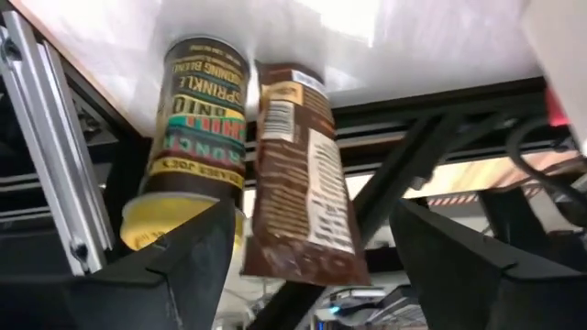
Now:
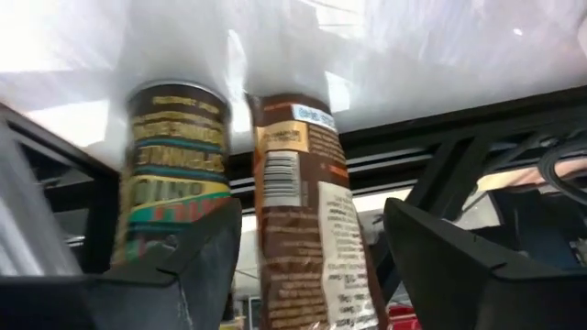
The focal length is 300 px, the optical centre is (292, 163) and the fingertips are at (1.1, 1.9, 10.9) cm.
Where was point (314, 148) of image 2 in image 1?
[307, 104]
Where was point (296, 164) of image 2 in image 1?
[291, 111]
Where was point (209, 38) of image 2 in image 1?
[235, 6]
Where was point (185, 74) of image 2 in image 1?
[216, 33]
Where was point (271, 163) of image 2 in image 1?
[272, 108]
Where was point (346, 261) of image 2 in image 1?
[328, 195]
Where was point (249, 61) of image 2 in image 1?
[261, 34]
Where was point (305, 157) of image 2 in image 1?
[299, 108]
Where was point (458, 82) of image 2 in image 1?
[431, 68]
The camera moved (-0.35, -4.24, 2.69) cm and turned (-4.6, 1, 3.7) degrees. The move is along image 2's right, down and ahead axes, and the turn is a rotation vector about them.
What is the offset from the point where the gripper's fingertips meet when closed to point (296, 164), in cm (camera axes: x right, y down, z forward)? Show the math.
In image 1: (291, 111)
Lens distortion: small
With the camera's turn undone = (291, 111) rotated by (4.6, -1, -3.7) degrees = (282, 86)
Shift in y = 86 - 164 = -78 px
Pixels from centre = 86 - 163 = -77 px
Depth = (focal length · move down - pixels from centre · move ahead) / shift = (300 · (-4.24) - (-77) · 2.69) / (-78) = (-1272 - (-207.13)) / (-78) = -1064.87 / (-78) = 13.7 cm
Right of the camera = (x - centre x) · depth / focal length = (296 - 292) · 13.7 / 300 = 0.2 cm
Down from the camera = (y - centre y) · depth / focal length = (164 - 163) · 13.7 / 300 = 0.0 cm
From the fingertips = (right, down, depth) - fingertips = (0.2, 0.0, 13.7) - (1.1, 1.9, 10.9) = (-0.9, -1.9, 2.8) cm
Between the fingers? no
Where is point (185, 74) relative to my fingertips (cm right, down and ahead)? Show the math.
In image 1: (216, 33)
Lens distortion: small
With the camera's turn undone = (216, 33) rotated by (4.6, -1, -3.7) degrees = (198, 8)
Shift in y = 8 - 74 = -66 px
Pixels from centre = 8 - 163 = -155 px
Depth = (focal length · move down - pixels from centre · move ahead) / shift = (300 · (-4.24) - (-155) · 2.69) / (-66) = (-1272 - (-416.95)) / (-66) = -855.05 / (-66) = 13.0 cm
Right of the camera = (x - centre x) · depth / focal length = (185 - 292) · 13.0 / 300 = -4.6 cm
Down from the camera = (y - centre y) · depth / focal length = (74 - 163) · 13.0 / 300 = -3.9 cm
From the fingertips = (right, down, depth) - fingertips = (-4.6, -3.9, 13.0) - (1.1, 1.9, 10.9) = (-5.7, -5.8, 2.1) cm
Between the fingers? no
